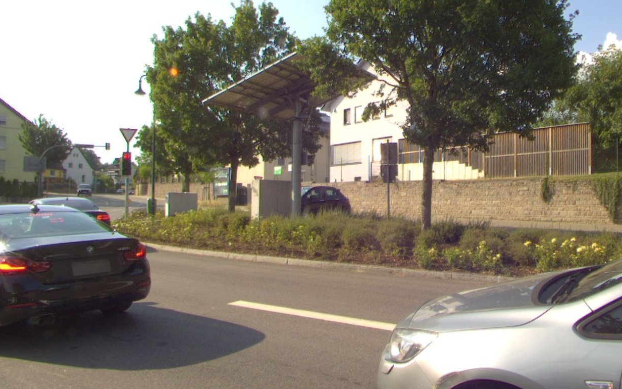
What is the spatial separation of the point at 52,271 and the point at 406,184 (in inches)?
1032

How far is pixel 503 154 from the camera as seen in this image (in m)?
26.8

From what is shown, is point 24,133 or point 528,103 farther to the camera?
point 24,133

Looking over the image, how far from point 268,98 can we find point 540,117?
326 inches

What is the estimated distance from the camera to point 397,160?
14.2 metres

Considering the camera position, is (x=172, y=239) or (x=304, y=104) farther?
(x=304, y=104)

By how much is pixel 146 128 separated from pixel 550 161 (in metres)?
23.8

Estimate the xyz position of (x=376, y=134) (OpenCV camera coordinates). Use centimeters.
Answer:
(538, -465, 3960)

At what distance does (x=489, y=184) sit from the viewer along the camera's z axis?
25.0 metres

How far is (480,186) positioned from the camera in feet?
83.7

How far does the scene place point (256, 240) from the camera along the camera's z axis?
1247 centimetres

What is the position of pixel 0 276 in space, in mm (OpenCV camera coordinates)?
(-2928, 750, 5143)

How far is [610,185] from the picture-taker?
1984 cm

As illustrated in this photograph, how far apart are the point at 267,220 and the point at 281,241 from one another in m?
1.32

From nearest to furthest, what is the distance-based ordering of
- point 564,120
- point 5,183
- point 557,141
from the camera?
point 557,141, point 564,120, point 5,183

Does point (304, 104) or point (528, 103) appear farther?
point (304, 104)

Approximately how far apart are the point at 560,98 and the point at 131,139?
2188cm

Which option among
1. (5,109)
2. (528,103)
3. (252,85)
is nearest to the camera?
(528,103)

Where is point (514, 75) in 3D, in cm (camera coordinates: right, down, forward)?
(379, -214, 885)

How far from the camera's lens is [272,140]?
2269 centimetres

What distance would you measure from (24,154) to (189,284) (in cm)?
6658

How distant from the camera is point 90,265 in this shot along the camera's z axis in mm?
5656

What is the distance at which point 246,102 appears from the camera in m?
15.8
